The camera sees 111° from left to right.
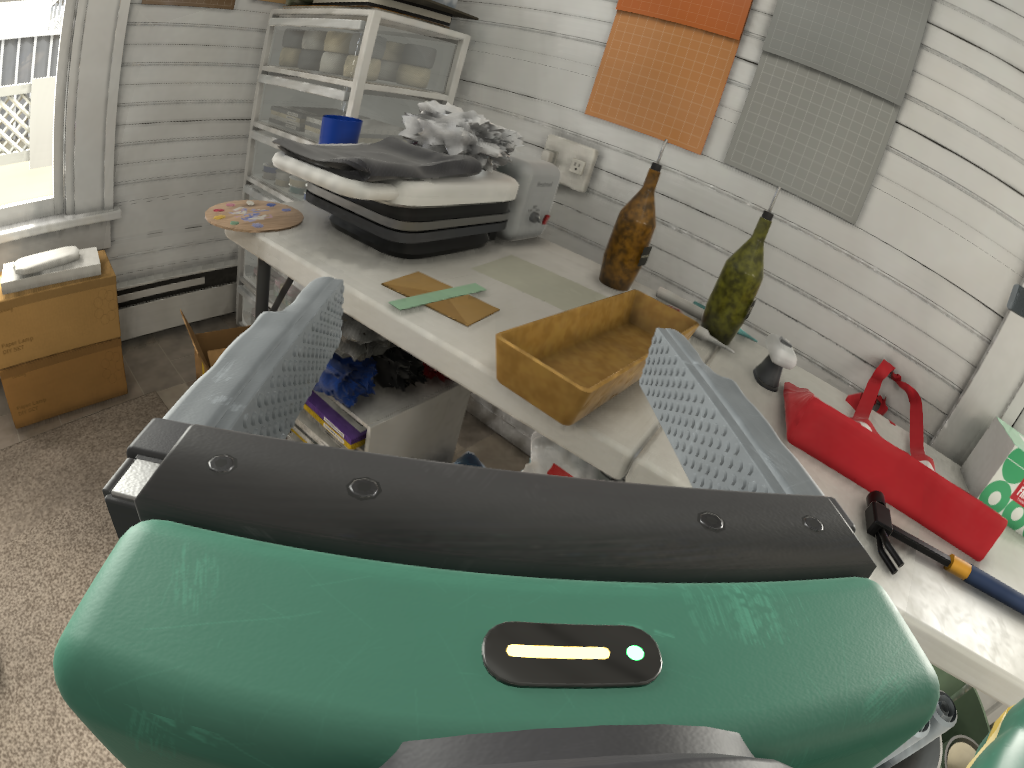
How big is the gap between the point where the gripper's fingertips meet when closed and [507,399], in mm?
502

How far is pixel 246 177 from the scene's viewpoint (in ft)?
5.340

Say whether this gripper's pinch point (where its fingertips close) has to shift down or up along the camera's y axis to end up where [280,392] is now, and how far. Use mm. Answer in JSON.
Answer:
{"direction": "down", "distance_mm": 20}

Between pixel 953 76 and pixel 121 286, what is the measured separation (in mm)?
2473

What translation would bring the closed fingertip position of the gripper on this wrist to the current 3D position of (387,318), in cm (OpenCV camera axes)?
(-17.7, -7.8, 57.2)

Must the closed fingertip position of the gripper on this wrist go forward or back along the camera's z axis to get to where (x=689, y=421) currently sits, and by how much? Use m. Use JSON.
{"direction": "back", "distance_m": 0.036}

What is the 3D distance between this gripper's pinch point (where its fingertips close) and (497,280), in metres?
0.804

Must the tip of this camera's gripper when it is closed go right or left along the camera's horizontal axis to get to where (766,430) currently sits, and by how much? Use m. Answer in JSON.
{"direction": "right", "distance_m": 0.071}

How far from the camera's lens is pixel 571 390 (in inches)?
23.10

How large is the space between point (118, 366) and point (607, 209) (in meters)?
1.552

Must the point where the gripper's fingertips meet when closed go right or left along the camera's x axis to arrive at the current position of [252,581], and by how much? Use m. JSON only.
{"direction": "left", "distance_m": 0.023}

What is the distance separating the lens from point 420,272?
2.946ft

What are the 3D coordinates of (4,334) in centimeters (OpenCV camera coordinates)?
(-141.0, -13.8, 98.9)

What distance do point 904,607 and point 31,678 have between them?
1.505 m

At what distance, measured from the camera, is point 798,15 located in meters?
0.876

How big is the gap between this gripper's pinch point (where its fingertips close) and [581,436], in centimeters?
47.3

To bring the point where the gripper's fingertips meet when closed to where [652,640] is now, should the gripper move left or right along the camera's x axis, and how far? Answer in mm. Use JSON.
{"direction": "right", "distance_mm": 20}

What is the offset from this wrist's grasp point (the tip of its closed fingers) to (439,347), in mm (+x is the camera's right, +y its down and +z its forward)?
(-95, -32, 535)

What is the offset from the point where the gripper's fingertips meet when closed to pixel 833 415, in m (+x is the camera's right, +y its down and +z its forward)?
(0.493, 0.066, 0.518)

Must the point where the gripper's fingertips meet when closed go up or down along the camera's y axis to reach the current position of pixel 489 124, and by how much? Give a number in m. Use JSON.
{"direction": "up", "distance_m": 0.495}
